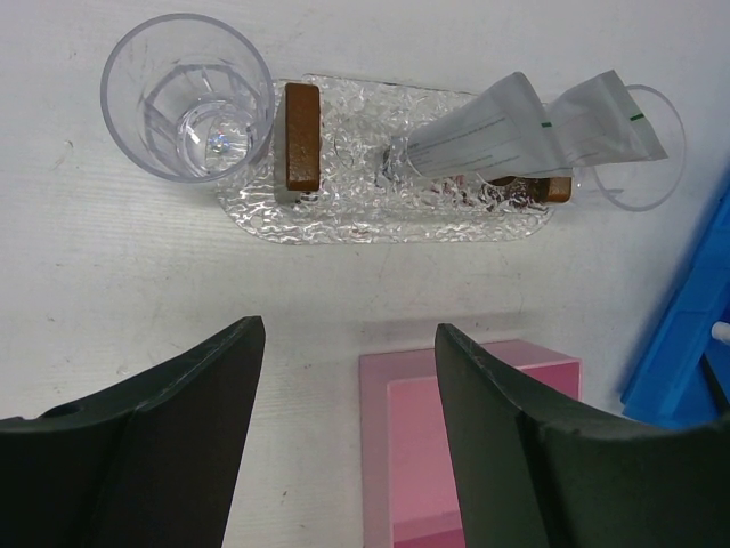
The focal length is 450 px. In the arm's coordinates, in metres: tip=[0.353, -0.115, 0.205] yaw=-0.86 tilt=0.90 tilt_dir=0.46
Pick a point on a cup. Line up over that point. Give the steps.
Cup: at (188, 96)
Spot straight below the gripper: (283, 294)
Gap right in the picture ≈ -0.065 m
Gap up in the picture ≈ 0.134 m
Picture right, in the arm's axes = (cos(yaw), sin(yaw)) = (cos(-0.86), sin(-0.86)) = (0.652, -0.758)
Picture up, in the arm's axes = (-sin(yaw), cos(yaw)) = (0.758, 0.652)
Move = gap right × picture right + gap up × picture up = -0.065 × (0.652, -0.758) + 0.134 × (0.758, 0.652) = (0.059, 0.137) m
Target = tip + move = (0.353, -0.115) + (0.059, 0.137) = (0.412, 0.022) m
Distance to move = √(0.059² + 0.137²) = 0.149 m
Lined up before moving (within 0.02 m)? 0.149 ≥ 0.02, so no
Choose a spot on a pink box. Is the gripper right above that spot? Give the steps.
Pink box: at (420, 457)
Spot straight below the gripper: (283, 294)
Gap right in the picture ≈ 0.111 m
Gap up in the picture ≈ -0.134 m
Picture right, in the arm's axes = (cos(yaw), sin(yaw)) = (cos(-0.86), sin(-0.86)) = (0.652, -0.758)
Picture up, in the arm's axes = (-sin(yaw), cos(yaw)) = (0.758, 0.652)
Move = gap right × picture right + gap up × picture up = 0.111 × (0.652, -0.758) + (-0.134) × (0.758, 0.652) = (-0.029, -0.172) m
Target = tip + move = (0.353, -0.115) + (-0.029, -0.172) = (0.324, -0.287) m
Distance to move = √((-0.029)² + (-0.172)²) = 0.174 m
Lined up (within 0.02 m)? 0.174 ≥ 0.02, so no
